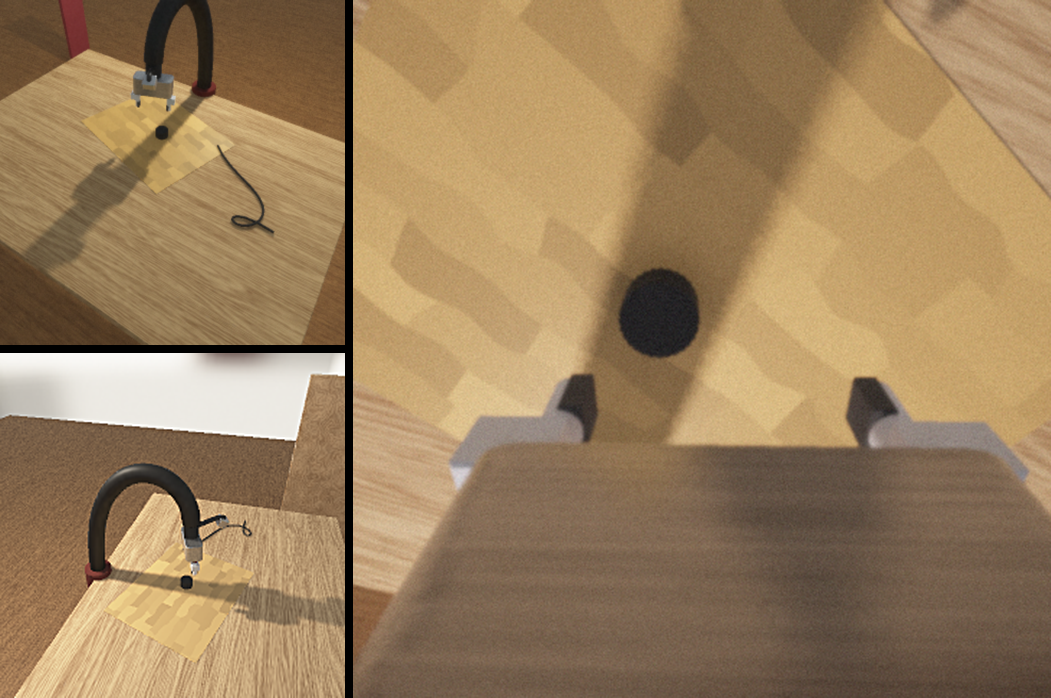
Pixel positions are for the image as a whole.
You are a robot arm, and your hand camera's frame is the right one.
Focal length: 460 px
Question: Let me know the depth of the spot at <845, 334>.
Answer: ~26 cm

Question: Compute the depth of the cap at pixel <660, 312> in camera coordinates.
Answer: ~23 cm

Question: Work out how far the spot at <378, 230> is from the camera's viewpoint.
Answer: ~23 cm

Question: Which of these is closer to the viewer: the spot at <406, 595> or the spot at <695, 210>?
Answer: The spot at <406, 595>

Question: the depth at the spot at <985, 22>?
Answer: ~20 cm

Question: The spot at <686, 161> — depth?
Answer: ~22 cm

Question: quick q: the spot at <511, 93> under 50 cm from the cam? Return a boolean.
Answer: True

